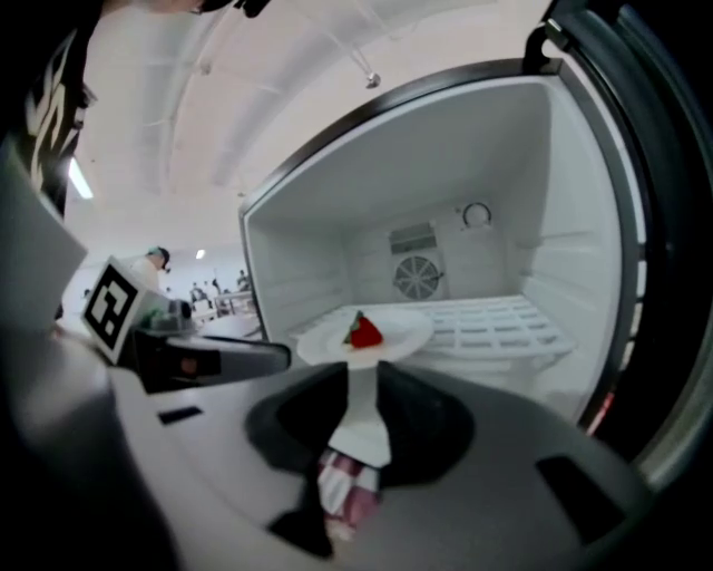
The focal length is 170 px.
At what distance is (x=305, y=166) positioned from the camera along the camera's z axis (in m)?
0.139

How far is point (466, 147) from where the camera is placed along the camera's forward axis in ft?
0.392

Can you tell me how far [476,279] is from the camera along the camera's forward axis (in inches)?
9.89

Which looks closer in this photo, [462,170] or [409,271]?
[462,170]

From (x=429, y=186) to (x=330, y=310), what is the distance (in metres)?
0.290

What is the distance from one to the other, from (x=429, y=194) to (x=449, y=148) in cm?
12.0

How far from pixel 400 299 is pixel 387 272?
0.061m

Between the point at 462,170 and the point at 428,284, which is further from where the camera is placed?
the point at 428,284

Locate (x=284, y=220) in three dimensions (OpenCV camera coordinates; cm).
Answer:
(-12.7, -10.1, 25.8)

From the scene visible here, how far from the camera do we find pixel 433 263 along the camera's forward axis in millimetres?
285

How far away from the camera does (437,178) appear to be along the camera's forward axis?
188 millimetres

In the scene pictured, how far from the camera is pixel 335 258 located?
373 mm

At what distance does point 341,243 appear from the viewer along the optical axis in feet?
1.269

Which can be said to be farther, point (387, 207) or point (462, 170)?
point (387, 207)

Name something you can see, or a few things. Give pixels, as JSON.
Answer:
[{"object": "plate", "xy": [403, 330]}]

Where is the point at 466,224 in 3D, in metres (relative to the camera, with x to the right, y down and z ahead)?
(0.176, -0.093, 0.245)

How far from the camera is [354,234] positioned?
0.365m

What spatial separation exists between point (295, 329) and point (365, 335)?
0.164m
